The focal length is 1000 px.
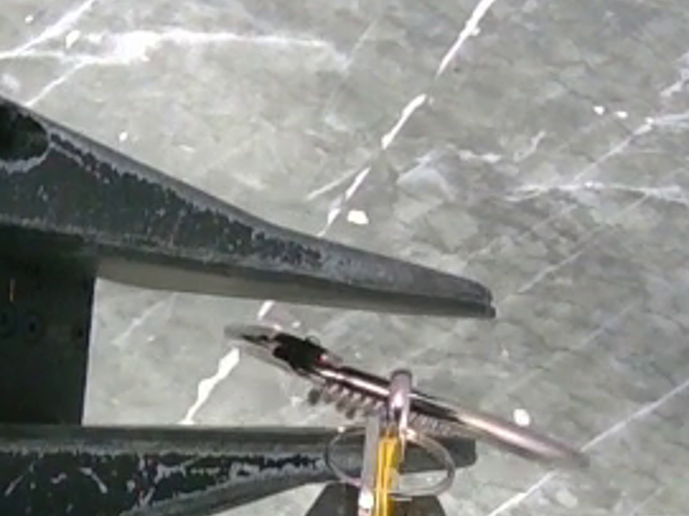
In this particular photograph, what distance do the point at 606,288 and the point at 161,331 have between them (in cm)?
19.3

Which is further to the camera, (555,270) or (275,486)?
(555,270)

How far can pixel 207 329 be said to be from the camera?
42.7 cm

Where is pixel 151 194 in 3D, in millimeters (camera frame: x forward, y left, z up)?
(147, 27, 9)

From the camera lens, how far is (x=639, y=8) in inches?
18.49

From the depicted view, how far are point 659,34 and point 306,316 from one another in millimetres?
210

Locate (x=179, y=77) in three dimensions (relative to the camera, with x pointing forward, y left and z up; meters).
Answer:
(0.452, 0.070, 0.076)

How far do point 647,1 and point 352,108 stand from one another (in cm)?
14.8

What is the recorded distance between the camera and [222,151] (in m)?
0.446

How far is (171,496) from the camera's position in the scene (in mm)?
145

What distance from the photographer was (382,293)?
6.43 inches

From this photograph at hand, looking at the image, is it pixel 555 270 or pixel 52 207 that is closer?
pixel 52 207

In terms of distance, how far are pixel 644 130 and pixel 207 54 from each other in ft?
0.648

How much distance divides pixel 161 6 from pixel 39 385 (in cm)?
30.7

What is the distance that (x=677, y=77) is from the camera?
0.463 metres

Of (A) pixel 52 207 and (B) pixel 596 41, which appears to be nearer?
(A) pixel 52 207

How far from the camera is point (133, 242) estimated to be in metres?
0.145

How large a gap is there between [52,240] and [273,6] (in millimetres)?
333

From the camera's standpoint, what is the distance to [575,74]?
46.1 centimetres

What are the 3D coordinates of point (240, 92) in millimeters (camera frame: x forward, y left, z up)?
(452, 44, 70)

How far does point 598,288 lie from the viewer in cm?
43.8
